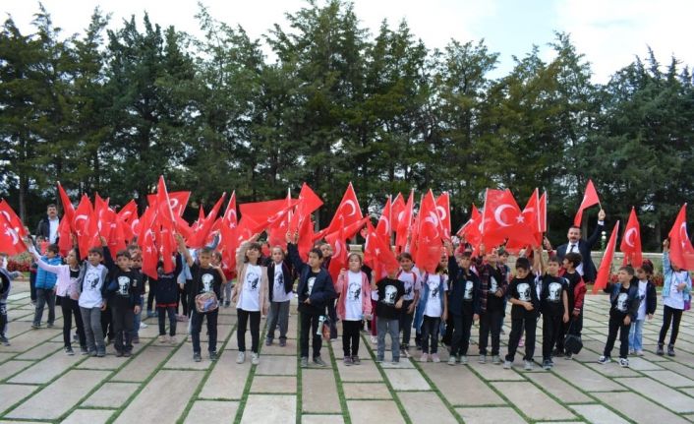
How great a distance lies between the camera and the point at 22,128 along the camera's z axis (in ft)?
93.1

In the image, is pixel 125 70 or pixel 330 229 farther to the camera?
pixel 125 70

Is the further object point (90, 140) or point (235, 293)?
point (90, 140)

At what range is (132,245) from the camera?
28.1 feet

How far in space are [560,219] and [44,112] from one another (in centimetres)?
3302

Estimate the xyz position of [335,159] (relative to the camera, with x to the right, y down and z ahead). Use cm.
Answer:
(-62, -285, 2800)

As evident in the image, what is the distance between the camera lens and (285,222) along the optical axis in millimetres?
9312

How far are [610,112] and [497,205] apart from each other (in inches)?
1100

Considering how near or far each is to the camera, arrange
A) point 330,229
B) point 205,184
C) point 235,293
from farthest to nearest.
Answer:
point 205,184, point 330,229, point 235,293

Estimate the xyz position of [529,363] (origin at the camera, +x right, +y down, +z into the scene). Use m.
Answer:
(2.55, 2.12, 7.16)

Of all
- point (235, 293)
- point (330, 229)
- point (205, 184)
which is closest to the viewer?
point (235, 293)

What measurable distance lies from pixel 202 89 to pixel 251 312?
2410 centimetres

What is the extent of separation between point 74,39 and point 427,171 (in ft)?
72.5

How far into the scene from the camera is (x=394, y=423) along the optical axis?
16.7ft

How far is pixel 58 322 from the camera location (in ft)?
30.5

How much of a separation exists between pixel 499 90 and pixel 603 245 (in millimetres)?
10836

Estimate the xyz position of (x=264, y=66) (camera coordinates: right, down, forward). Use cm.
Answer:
(-483, -856, 3009)

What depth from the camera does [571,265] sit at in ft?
25.2

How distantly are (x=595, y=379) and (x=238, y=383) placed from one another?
184 inches

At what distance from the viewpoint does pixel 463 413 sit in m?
5.44

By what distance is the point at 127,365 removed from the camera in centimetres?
682

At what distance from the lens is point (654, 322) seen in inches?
454
